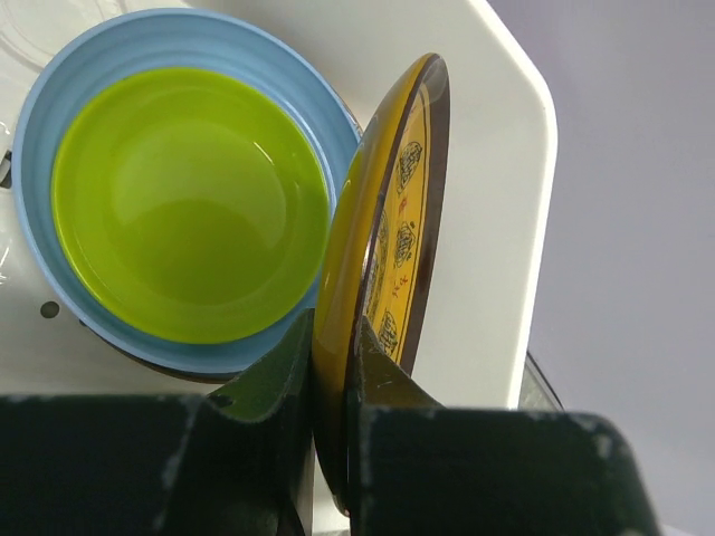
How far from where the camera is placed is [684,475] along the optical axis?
0.655 m

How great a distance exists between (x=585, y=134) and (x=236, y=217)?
26.7 centimetres

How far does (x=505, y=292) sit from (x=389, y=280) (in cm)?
12.6

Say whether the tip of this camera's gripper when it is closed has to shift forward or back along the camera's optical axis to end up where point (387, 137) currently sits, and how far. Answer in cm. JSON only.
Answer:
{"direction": "back", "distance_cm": 4.0}

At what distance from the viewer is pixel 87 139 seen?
0.209 meters

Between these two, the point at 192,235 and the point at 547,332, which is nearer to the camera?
the point at 192,235

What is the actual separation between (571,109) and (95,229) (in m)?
0.324

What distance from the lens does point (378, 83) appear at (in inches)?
12.47

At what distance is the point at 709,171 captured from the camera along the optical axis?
0.997 feet

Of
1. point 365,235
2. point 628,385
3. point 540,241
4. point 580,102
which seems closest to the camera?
point 365,235

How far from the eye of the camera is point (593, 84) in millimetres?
300

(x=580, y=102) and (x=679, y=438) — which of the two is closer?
(x=580, y=102)

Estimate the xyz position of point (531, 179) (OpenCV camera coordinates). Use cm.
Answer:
(12.2, -6.4, 30.2)

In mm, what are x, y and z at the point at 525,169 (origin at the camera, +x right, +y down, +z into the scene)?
(119, -72, 306)

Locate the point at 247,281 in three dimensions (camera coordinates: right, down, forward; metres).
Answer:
(-0.064, 0.007, 0.259)

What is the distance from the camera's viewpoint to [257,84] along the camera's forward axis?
0.852 feet

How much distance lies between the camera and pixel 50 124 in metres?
0.197

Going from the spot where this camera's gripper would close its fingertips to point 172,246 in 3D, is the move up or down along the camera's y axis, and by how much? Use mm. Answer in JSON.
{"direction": "up", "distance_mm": 31}

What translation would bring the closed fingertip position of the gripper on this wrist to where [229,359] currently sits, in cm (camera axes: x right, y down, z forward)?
(-6.4, 3.1, 9.4)

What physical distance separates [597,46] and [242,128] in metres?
0.233

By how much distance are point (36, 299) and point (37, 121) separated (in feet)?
0.305

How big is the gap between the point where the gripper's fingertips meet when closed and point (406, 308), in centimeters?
7.7

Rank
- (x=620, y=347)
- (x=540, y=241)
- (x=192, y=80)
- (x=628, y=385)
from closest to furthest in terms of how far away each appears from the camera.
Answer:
(x=192, y=80) < (x=540, y=241) < (x=620, y=347) < (x=628, y=385)

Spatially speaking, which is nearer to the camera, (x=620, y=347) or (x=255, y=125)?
(x=255, y=125)

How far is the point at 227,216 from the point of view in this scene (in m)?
0.255

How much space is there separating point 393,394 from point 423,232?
0.145 metres

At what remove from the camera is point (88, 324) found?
202 mm
